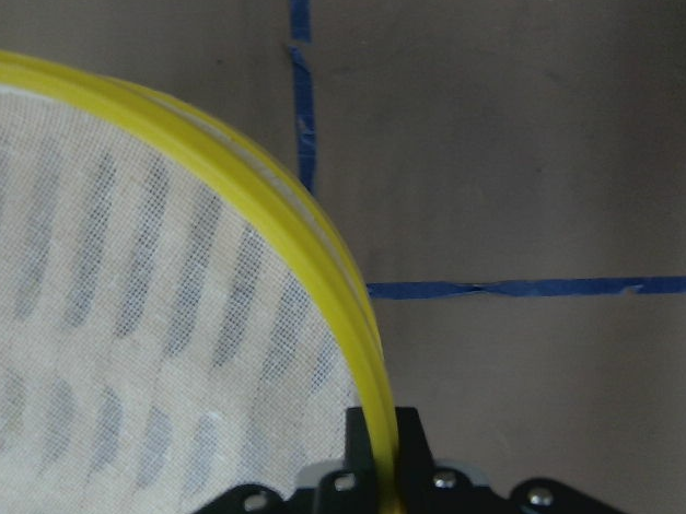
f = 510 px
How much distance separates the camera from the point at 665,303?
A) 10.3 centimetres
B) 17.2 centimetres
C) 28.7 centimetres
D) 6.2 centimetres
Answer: C) 28.7 centimetres
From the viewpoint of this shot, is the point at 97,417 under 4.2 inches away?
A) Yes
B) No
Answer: B) No
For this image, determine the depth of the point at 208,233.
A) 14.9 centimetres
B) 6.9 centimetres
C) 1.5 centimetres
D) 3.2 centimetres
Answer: A) 14.9 centimetres
